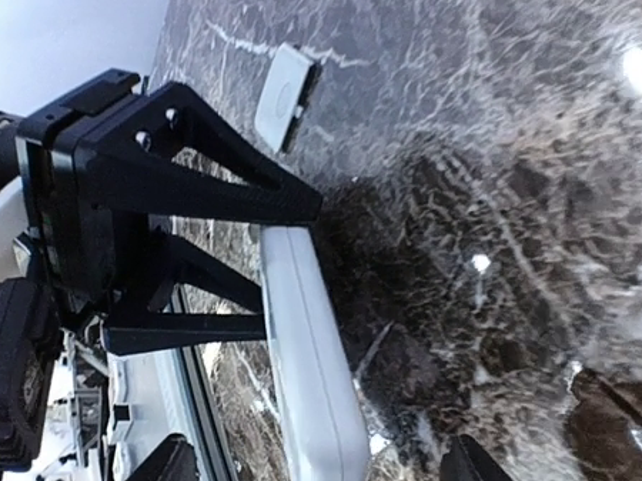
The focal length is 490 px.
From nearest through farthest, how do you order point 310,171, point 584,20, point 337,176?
point 584,20 < point 337,176 < point 310,171

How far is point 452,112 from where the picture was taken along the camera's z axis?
0.139 m

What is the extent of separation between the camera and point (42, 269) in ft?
0.542

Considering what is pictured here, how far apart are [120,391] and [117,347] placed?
21.26 inches

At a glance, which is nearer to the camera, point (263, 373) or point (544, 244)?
point (544, 244)

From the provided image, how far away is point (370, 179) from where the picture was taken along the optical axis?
17.5 centimetres

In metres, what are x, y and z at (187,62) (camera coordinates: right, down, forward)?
(-0.131, -0.173, 0.445)

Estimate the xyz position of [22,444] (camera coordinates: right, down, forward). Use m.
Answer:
(-0.080, 0.056, 0.107)

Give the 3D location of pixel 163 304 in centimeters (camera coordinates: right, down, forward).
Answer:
(-6.9, 2.9, 20.7)

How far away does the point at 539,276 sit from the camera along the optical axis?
0.111 metres

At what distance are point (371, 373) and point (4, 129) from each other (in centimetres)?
17.8

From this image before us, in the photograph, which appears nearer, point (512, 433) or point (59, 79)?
point (512, 433)

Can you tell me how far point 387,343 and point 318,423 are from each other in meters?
0.059

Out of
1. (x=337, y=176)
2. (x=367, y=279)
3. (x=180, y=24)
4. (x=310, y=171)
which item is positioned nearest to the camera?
(x=367, y=279)

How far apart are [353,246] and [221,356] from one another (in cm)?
16.1

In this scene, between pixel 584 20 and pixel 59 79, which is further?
pixel 59 79

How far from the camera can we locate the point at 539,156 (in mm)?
112

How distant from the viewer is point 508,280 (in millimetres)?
119

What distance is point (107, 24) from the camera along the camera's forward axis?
24.76 inches

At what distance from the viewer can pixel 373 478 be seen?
163 mm

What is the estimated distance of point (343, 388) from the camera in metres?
0.114

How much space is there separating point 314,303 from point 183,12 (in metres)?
0.486

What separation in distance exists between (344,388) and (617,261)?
0.069 metres
